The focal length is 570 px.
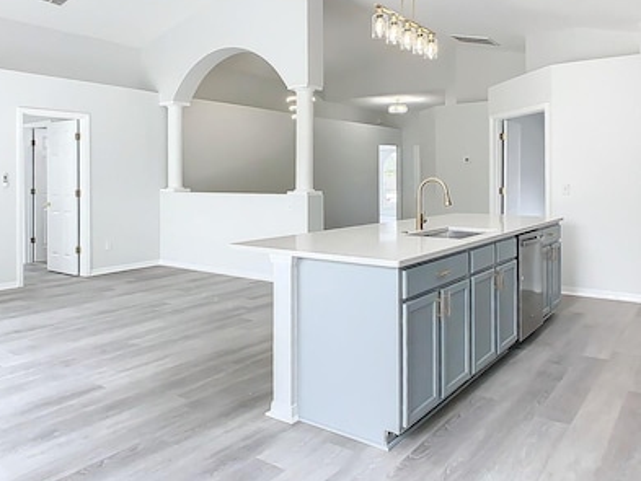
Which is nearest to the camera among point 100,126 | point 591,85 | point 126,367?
point 126,367

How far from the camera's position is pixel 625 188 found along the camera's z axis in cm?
574

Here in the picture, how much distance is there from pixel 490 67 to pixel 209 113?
4.65 m

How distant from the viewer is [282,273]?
2.99 m

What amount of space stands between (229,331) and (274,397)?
63.3 inches

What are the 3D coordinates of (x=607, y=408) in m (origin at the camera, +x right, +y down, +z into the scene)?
(1.54, 0.89, 3.24)

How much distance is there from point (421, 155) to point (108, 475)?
10967 mm

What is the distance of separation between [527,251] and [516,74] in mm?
5861

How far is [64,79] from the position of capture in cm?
680

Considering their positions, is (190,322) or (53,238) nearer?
(190,322)

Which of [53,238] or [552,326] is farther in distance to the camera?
[53,238]

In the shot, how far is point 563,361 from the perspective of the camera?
4005 mm

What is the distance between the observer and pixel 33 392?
11.1 ft

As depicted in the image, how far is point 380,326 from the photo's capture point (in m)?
2.70

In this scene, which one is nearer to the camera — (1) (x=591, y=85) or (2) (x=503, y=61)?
(1) (x=591, y=85)

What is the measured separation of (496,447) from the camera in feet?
9.11

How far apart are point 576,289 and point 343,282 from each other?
13.6ft

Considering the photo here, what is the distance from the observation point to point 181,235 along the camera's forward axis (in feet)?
25.5

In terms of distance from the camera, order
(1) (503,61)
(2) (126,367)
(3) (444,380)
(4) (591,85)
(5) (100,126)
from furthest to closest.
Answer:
(1) (503,61) > (5) (100,126) > (4) (591,85) > (2) (126,367) > (3) (444,380)

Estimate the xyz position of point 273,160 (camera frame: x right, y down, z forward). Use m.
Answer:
(-0.87, -1.46, 10.26)

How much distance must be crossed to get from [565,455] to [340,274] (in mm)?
1279

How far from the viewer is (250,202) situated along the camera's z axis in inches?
275

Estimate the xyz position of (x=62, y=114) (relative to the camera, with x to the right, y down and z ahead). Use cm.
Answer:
(-311, -152, 667)
